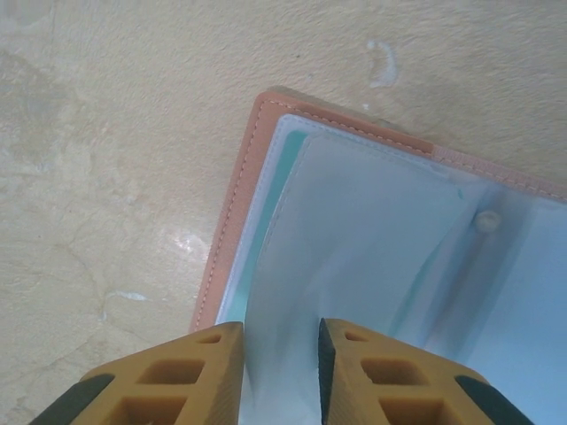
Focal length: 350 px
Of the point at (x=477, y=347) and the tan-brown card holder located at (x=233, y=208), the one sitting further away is the tan-brown card holder located at (x=233, y=208).
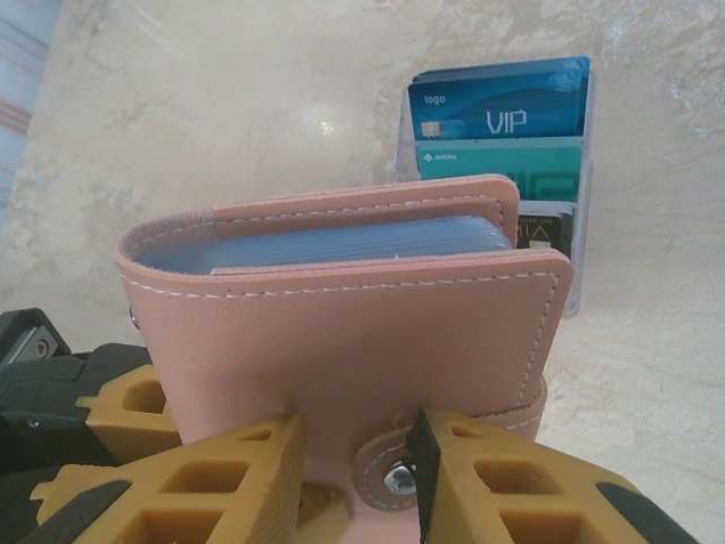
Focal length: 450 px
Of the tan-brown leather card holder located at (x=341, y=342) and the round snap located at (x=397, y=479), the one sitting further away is the round snap.
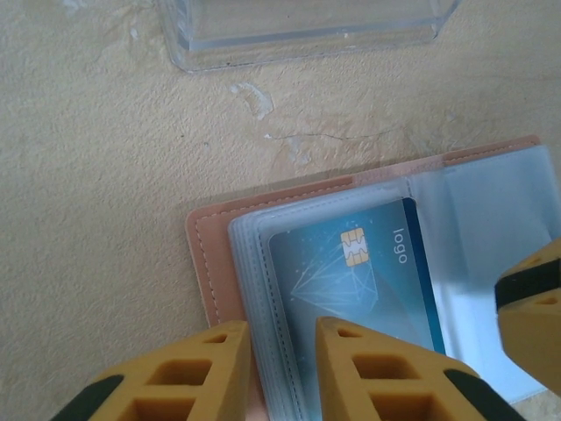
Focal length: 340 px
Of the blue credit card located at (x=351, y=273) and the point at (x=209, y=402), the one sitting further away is the blue credit card located at (x=351, y=273).
